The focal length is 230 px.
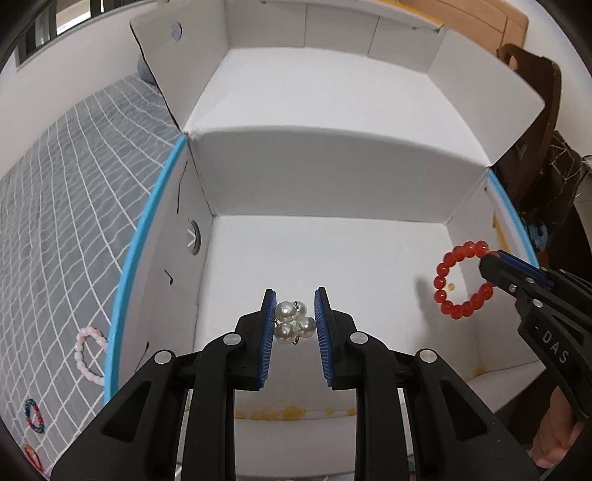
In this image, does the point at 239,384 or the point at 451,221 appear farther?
the point at 451,221

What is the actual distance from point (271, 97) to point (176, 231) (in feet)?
0.493

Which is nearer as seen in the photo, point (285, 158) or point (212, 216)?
point (285, 158)

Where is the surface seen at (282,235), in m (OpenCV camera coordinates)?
(-0.013, -0.009, 0.257)

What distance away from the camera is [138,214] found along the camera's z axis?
0.882 feet

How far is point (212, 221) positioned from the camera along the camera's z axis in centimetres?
25.8

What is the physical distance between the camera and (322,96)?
0.193 m

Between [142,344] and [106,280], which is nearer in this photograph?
[142,344]

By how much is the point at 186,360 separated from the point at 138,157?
1.488ft

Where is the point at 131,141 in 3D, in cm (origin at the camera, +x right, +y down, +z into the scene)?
(-38.2, -24.0, 39.5)

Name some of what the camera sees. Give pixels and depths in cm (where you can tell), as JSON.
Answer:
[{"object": "white cardboard box", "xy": [333, 178], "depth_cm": 22.0}, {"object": "bedspread", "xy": [74, 185]}]

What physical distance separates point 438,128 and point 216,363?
28.6 centimetres

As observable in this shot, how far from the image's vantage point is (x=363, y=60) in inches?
10.01

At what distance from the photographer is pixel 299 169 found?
210 millimetres

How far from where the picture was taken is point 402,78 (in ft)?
0.789

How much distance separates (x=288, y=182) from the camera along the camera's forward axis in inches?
8.84

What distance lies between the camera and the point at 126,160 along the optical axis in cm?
35.3

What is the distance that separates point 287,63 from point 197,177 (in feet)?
0.614
